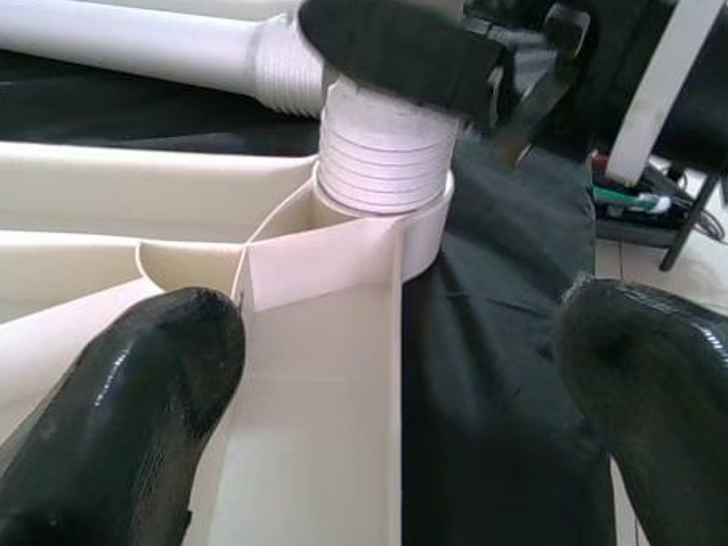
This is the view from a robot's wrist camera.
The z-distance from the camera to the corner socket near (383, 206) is 0.253 meters.
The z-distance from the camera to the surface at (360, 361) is 0.241 meters.
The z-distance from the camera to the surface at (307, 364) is 0.239 meters.
